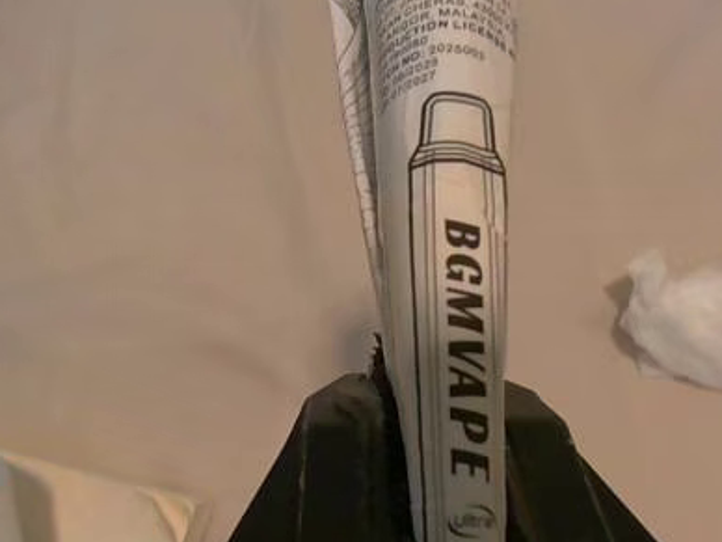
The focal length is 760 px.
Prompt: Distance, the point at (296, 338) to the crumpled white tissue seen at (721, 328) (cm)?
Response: About 15.9 centimeters.

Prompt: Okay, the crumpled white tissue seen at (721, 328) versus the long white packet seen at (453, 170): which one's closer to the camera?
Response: The long white packet.

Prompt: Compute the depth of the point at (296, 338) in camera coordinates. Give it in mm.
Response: About 315 millimeters.

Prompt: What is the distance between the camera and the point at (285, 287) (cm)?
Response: About 32.9 centimeters.

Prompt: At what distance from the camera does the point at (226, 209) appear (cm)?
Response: About 35.9 centimeters.

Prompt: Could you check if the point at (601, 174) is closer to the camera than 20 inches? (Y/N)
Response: Y.

